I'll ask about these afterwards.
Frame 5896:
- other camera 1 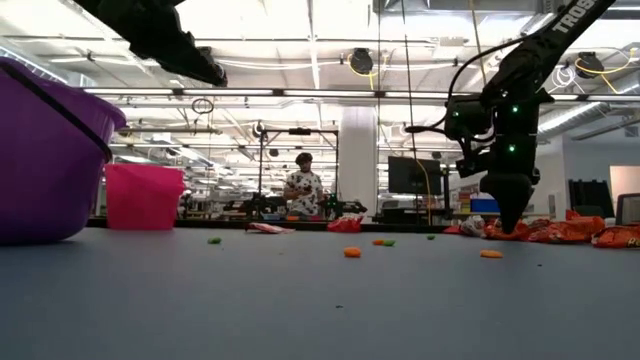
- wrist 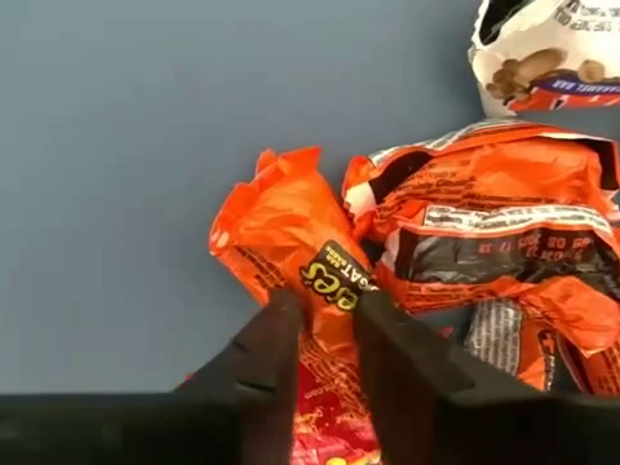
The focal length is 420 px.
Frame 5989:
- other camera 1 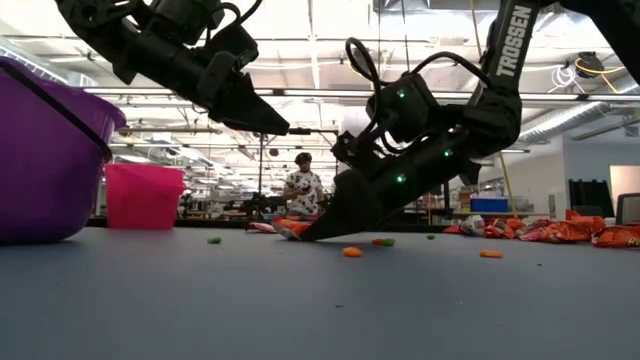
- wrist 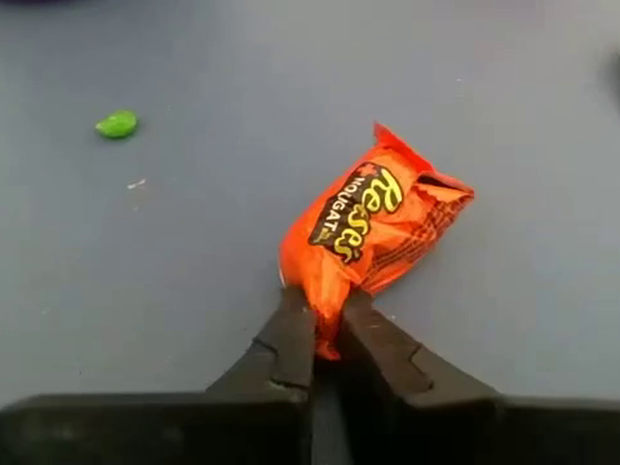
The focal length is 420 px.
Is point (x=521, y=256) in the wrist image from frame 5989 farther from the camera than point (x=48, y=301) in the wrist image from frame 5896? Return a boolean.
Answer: True
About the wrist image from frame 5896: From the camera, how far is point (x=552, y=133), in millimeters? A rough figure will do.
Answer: 101
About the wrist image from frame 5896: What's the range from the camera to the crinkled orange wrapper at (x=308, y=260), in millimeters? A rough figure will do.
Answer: 95
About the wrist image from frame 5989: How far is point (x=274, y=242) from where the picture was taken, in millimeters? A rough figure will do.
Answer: 125
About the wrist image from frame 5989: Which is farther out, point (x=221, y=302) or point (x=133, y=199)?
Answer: point (x=133, y=199)
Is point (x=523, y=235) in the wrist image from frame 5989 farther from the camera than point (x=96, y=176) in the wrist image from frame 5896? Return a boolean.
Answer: True
